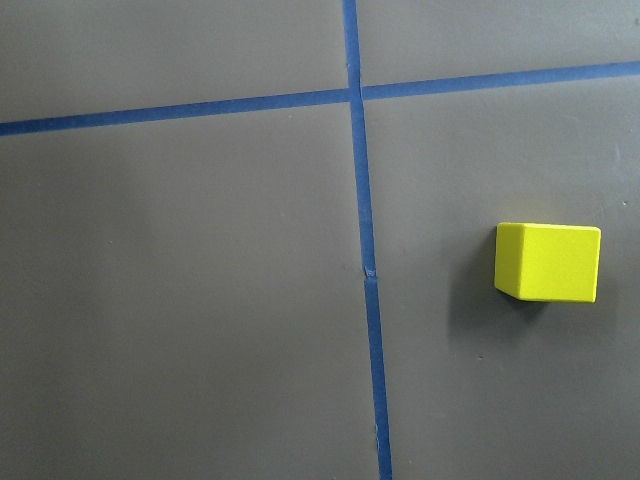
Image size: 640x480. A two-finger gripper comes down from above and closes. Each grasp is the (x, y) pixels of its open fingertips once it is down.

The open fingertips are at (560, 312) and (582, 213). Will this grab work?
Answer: Yes

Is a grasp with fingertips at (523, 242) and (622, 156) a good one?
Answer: No

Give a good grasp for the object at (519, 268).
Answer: [[536, 312], [539, 207]]

